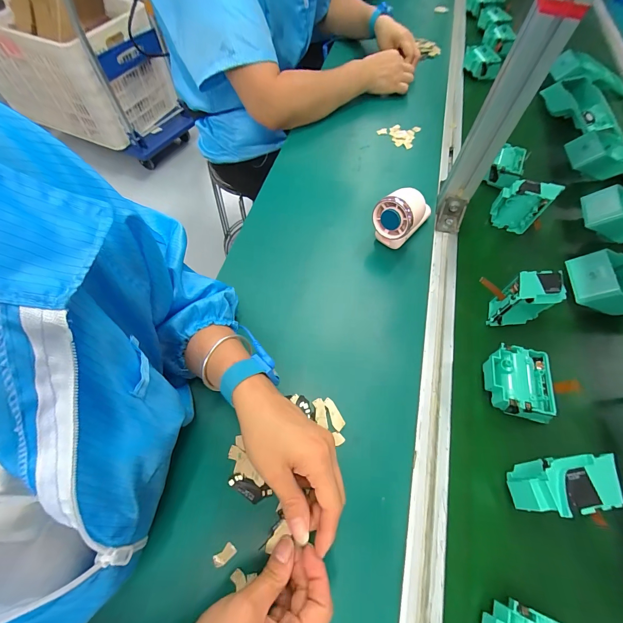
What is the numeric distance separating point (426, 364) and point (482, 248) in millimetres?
253

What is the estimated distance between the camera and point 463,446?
0.364 meters

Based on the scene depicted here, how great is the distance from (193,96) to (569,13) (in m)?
0.715

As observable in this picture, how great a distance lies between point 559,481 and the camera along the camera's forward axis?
270 mm

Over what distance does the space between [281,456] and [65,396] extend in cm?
15.0

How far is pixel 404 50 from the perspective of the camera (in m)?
0.708

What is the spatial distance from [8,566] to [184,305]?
0.210 metres

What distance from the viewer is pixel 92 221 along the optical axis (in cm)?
17.8

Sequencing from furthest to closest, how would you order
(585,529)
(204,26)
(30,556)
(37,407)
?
(204,26) > (585,529) > (30,556) > (37,407)

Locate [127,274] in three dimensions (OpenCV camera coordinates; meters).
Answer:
(-0.142, -0.029, 0.237)

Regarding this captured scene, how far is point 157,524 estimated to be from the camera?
0.333 metres

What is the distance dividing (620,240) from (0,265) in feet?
2.389

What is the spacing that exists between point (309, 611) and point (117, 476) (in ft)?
0.552

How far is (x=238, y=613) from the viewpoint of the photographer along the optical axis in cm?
21.2

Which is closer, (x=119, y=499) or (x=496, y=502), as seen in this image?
(x=119, y=499)

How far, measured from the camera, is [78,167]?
194mm

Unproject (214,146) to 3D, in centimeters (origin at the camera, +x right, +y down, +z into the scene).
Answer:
(-25.2, -42.9, 79.6)

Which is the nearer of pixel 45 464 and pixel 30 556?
pixel 45 464

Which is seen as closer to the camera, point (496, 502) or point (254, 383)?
point (254, 383)

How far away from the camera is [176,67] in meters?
0.703

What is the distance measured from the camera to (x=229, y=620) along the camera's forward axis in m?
0.209

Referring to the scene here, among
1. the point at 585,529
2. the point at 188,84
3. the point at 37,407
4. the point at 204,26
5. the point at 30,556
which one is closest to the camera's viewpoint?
the point at 37,407

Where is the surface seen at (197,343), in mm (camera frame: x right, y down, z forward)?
(-119, 34, 321)
